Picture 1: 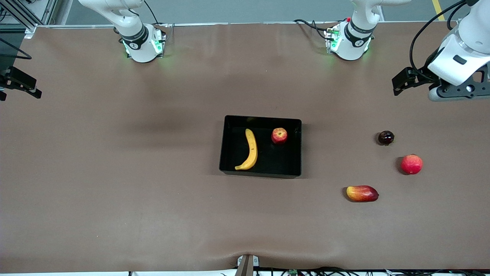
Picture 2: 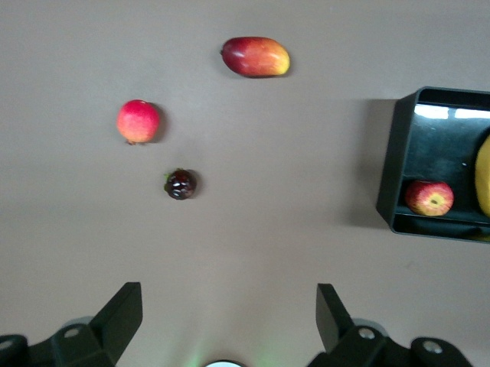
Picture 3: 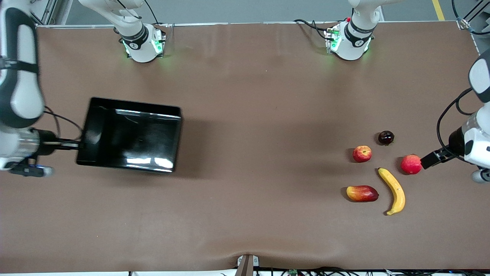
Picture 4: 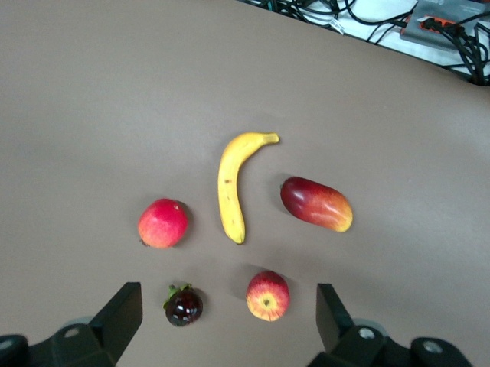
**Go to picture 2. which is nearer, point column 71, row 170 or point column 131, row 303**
point column 131, row 303

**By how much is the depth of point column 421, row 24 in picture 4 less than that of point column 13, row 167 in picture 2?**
18.9 centimetres

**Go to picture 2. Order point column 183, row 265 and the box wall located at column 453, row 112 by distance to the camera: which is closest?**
the box wall located at column 453, row 112

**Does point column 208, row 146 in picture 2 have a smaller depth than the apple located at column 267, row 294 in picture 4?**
no

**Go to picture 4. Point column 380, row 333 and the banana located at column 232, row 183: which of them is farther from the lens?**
the banana located at column 232, row 183

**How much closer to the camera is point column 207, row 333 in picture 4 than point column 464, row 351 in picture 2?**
12.1 centimetres

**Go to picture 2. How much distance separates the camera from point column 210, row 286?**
66.1 centimetres

